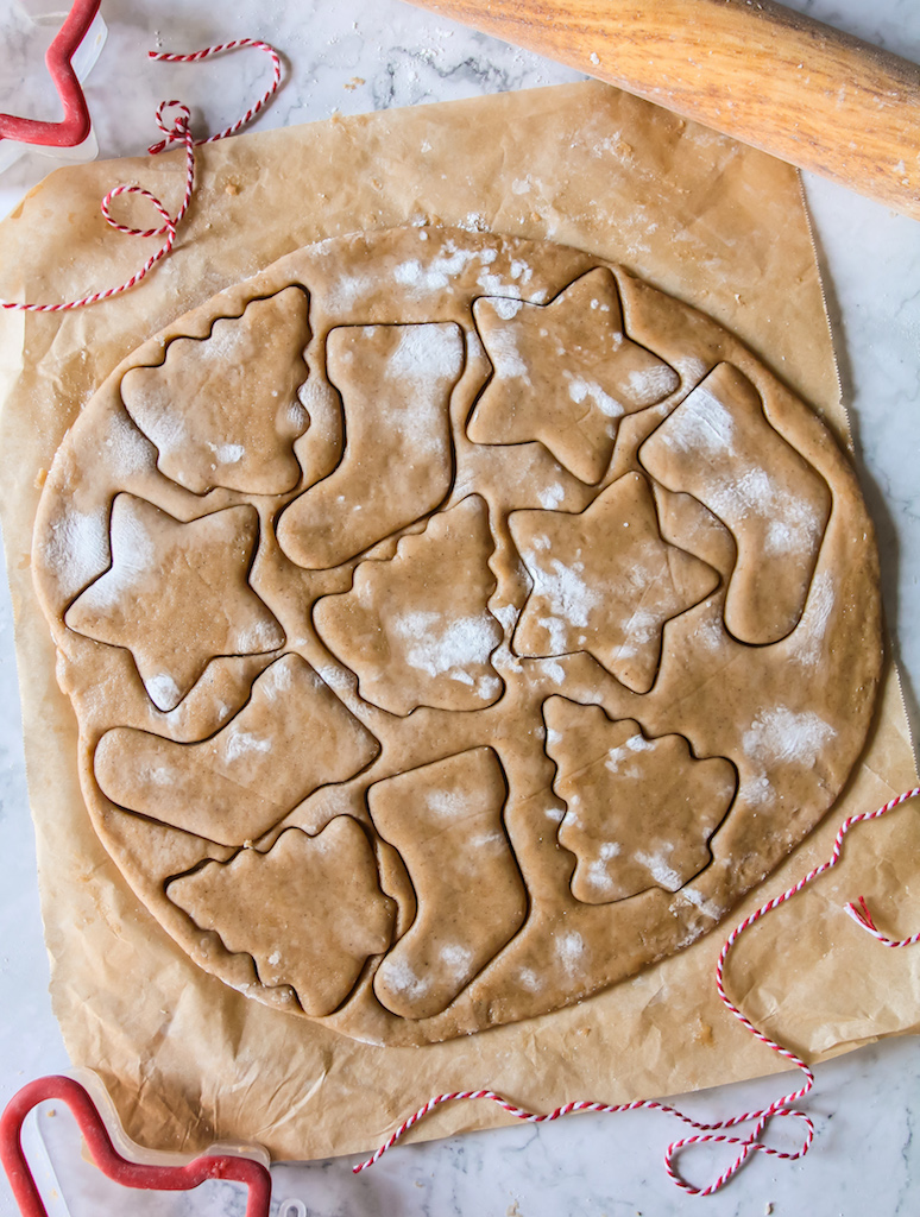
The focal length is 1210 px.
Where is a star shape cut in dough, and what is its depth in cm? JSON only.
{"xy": [176, 594], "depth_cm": 45.7}
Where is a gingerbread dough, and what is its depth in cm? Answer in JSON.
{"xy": [453, 628], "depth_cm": 45.5}
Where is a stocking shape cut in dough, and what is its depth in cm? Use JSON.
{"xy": [240, 760], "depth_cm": 45.6}
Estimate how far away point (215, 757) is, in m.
0.457
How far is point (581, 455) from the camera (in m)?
0.457
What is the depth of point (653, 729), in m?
0.455
